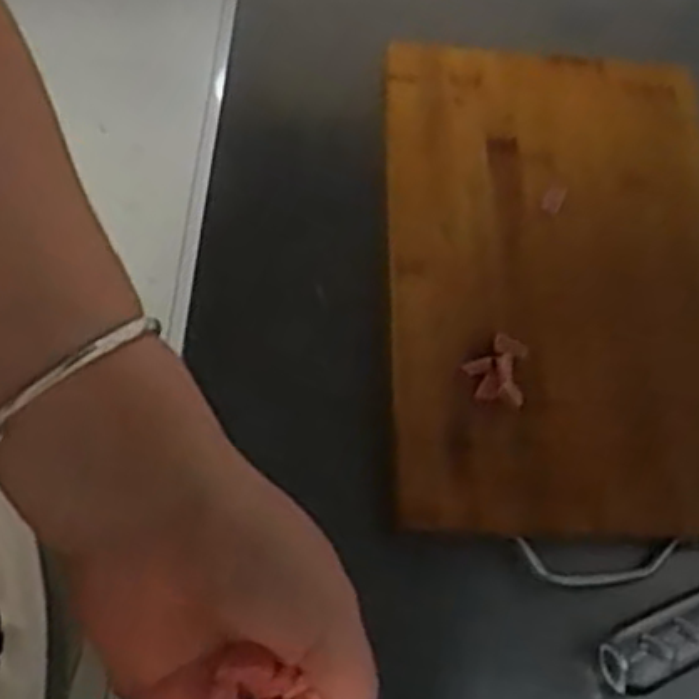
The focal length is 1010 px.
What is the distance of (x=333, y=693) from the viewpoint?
328 mm

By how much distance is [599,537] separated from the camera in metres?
0.494

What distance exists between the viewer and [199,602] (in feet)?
1.004

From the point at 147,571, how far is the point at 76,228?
10.7cm

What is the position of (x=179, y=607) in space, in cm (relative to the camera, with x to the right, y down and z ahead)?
(-5.1, 7.7, 30.7)

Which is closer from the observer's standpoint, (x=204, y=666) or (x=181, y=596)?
(x=181, y=596)

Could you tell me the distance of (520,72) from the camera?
582 millimetres

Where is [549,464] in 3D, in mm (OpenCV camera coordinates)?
(99, 57, 503)

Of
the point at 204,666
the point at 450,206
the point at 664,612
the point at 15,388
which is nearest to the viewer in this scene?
the point at 15,388

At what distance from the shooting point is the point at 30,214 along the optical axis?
308 mm

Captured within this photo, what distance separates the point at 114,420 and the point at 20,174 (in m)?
0.081

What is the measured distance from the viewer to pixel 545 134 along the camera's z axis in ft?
1.865

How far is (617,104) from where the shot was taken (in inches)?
22.93

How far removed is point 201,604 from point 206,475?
3.8cm

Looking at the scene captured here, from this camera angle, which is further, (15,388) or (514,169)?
(514,169)

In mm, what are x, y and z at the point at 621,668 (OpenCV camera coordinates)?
(121, 141, 455)

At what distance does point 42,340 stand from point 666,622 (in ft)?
1.023

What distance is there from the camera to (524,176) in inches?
21.82

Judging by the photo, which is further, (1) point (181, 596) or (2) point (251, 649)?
(2) point (251, 649)

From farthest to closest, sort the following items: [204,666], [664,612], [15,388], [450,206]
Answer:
[450,206] → [664,612] → [204,666] → [15,388]

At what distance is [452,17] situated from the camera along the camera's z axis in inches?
26.94

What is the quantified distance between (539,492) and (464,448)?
1.66 inches

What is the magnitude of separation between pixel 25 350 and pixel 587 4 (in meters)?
0.488
